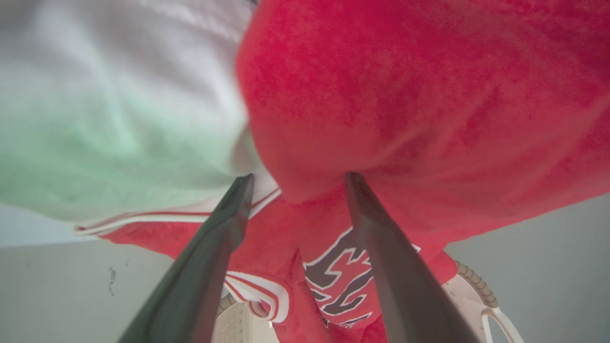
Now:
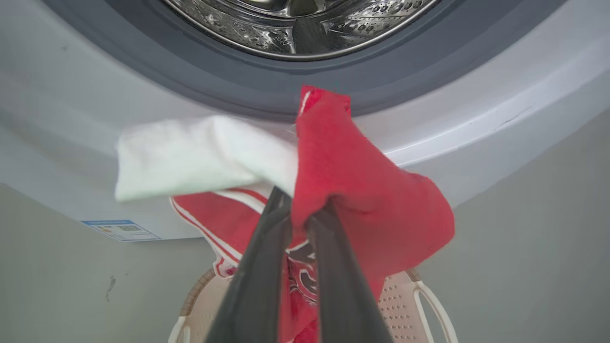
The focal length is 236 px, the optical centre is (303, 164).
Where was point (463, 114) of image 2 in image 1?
out of view
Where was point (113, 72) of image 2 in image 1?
out of view
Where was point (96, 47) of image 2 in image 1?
out of view
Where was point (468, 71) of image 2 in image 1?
out of view
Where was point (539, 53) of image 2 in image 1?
out of view
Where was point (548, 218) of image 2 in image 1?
out of view
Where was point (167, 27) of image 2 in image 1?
out of view
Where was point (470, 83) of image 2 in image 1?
out of view
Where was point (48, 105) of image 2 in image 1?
out of view
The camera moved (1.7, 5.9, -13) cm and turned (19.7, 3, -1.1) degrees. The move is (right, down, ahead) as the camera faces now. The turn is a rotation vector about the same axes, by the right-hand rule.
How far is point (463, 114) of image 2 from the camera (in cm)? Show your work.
Match in image 1: out of view, so can't triangulate
Depth ≈ 22.3 cm
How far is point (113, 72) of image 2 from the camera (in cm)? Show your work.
Match in image 1: out of view, so can't triangulate
Depth ≈ 16.7 cm
